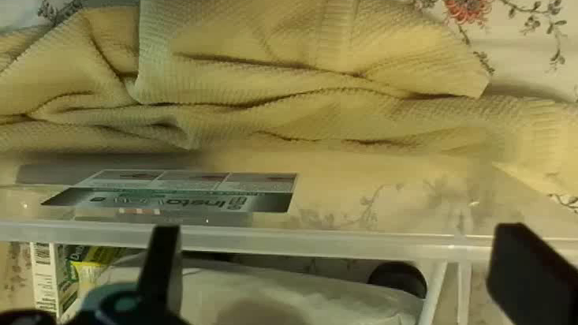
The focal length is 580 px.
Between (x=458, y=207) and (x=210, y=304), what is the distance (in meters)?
0.23

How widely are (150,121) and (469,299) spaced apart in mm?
315

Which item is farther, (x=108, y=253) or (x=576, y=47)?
(x=108, y=253)

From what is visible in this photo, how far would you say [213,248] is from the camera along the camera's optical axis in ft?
0.89

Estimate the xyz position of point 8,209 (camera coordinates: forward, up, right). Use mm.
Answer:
(319, -27, -162)

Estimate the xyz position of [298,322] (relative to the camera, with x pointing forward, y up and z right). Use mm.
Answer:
(446, -123, 7)

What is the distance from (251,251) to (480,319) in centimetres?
32.8

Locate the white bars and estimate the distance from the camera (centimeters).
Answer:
(463, 317), 50.4 centimeters

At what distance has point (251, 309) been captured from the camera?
0.45m

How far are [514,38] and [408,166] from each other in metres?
0.13

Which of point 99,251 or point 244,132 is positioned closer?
point 244,132

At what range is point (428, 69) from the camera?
465 millimetres

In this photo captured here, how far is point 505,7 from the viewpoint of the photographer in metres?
0.48

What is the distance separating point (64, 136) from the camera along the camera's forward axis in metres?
0.50

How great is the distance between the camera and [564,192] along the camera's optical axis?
19.77 inches

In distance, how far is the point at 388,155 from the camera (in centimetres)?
50.2

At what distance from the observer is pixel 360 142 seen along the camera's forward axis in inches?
19.82

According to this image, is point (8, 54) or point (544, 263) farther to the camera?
point (8, 54)
